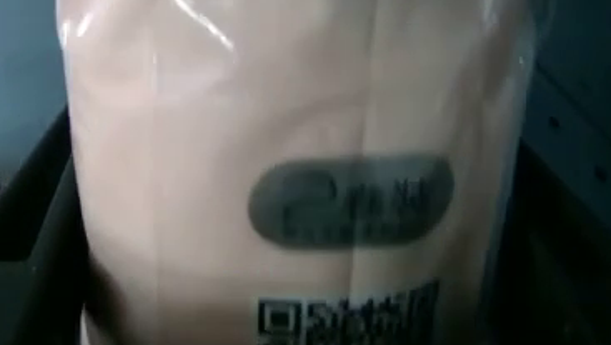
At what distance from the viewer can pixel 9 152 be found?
0.25 metres

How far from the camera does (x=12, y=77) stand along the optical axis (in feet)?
0.89

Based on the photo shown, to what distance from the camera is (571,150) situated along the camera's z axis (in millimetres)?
215

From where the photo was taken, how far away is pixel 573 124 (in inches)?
8.25

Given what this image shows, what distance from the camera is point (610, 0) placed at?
7.06 inches

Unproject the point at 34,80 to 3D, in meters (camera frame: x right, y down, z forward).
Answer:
(-0.144, -0.048, 0.270)

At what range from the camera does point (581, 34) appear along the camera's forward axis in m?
0.19

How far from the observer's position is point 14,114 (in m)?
0.26

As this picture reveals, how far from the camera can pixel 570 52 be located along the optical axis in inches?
7.84

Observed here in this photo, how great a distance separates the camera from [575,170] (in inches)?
8.51
